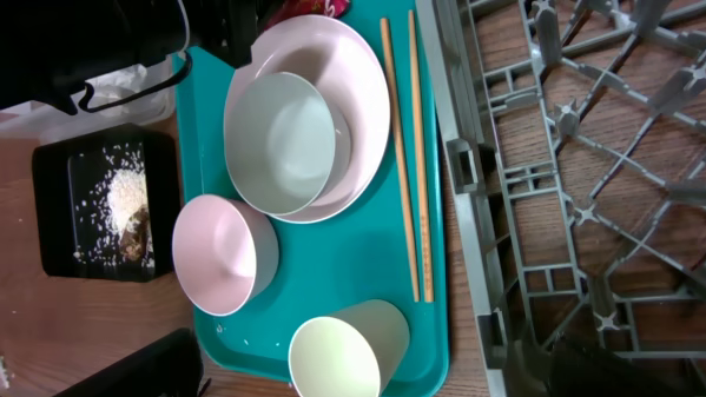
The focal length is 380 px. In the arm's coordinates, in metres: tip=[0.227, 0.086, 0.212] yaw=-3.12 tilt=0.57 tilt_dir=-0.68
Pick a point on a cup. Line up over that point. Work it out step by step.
Cup: pixel (349, 345)
Going straight down, the gripper lands at: (474, 260)
Error right in the image ≈ -0.096 m
Error up in the image ≈ -0.079 m
Image right, in the arm's axes = (cos(yaw), sin(yaw)) = (cos(-3.12), sin(-3.12)) = (-1.000, -0.022)
Image up, in the arm's axes = (-sin(yaw), cos(yaw)) = (0.022, -1.000)
Move = error right × image right + error up × image up = -0.096 × (-1.000, -0.022) + (-0.079) × (0.022, -1.000) = (0.094, 0.081) m
Target = tip + move = (0.227, 0.086) + (0.094, 0.081) = (0.321, 0.167) m
Distance to move = √(0.094² + 0.081²) = 0.124 m
Lined up before the move (within 0.02 m)? 0.124 ≥ 0.02, so no
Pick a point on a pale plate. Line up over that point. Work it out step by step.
Pale plate: pixel (312, 47)
Going straight down, the gripper lands at: (474, 260)
Error right in the image ≈ -0.167 m
Error up in the image ≈ 0.163 m
Image right, in the arm's axes = (cos(yaw), sin(yaw)) = (cos(-3.12), sin(-3.12)) = (-1.000, -0.022)
Image up, in the arm's axes = (-sin(yaw), cos(yaw)) = (0.022, -1.000)
Move = error right × image right + error up × image up = -0.167 × (-1.000, -0.022) + 0.163 × (0.022, -1.000) = (0.171, -0.159) m
Target = tip + move = (0.227, 0.086) + (0.171, -0.159) = (0.398, -0.073) m
Distance to move = √(0.171² + (-0.159)²) = 0.233 m
Lined up before the move (within 0.02 m)? 0.233 ≥ 0.02, so no
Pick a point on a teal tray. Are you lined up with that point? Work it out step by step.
Teal tray: pixel (342, 272)
Going straight down, the gripper lands at: (474, 260)
Error right in the image ≈ -0.142 m
Error up in the image ≈ -0.044 m
Image right, in the arm's axes = (cos(yaw), sin(yaw)) = (cos(-3.12), sin(-3.12)) = (-1.000, -0.022)
Image up, in the arm's axes = (-sin(yaw), cos(yaw)) = (0.022, -1.000)
Move = error right × image right + error up × image up = -0.142 × (-1.000, -0.022) + (-0.044) × (0.022, -1.000) = (0.141, 0.047) m
Target = tip + move = (0.227, 0.086) + (0.141, 0.047) = (0.368, 0.133) m
Distance to move = √(0.141² + 0.047²) = 0.149 m
Lined up (within 0.02 m)? 0.149 ≥ 0.02, so no
